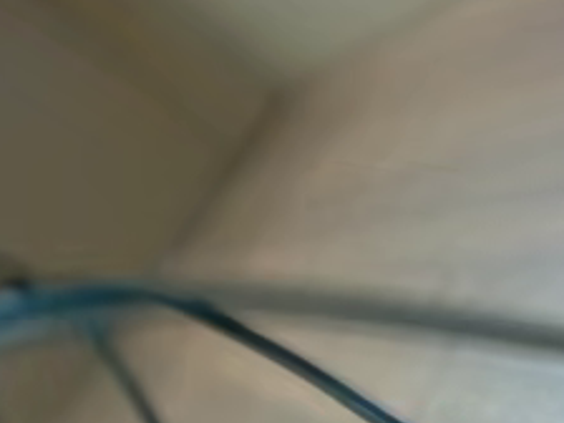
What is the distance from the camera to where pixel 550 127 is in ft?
1.491

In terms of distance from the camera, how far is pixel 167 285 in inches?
35.66

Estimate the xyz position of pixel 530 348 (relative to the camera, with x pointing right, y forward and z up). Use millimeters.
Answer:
(107, 346, -59)

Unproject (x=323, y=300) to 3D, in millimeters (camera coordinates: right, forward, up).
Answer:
(28, 546, -61)

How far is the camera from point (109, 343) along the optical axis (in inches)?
37.12

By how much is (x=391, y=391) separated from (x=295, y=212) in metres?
0.315

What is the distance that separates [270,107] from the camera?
1030mm

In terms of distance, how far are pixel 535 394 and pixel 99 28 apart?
80.4 cm

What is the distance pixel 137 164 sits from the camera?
100.6 centimetres

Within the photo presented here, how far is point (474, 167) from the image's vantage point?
19.54 inches

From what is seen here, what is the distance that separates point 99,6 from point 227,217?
0.325 metres

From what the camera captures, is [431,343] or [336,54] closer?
[431,343]

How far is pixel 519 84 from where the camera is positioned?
0.517m

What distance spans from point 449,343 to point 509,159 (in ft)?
0.410

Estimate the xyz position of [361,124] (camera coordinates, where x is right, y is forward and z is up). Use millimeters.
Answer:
(69, 711, 73)

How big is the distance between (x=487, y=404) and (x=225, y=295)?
40.3 centimetres

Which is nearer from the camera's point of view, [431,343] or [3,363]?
[431,343]

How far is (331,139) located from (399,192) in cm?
21.0

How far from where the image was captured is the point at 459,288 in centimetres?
42.1

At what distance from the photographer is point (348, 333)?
1.605 ft
